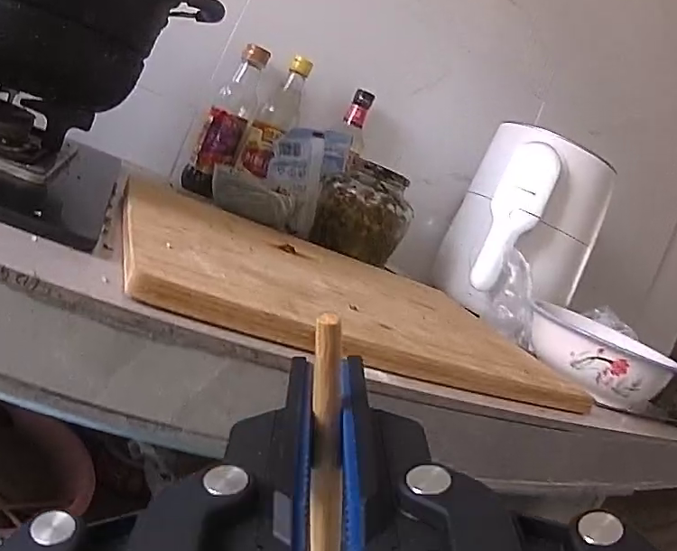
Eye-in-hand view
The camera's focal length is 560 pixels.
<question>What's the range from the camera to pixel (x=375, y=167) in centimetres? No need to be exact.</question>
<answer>71</answer>
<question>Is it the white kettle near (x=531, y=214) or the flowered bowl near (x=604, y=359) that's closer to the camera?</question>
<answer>flowered bowl</answer>
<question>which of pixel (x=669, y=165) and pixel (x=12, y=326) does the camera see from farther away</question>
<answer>pixel (x=669, y=165)</answer>
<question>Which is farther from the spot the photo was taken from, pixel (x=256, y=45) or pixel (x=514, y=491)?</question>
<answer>pixel (x=256, y=45)</answer>
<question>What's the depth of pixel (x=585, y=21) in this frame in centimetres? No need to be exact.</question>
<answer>99</answer>
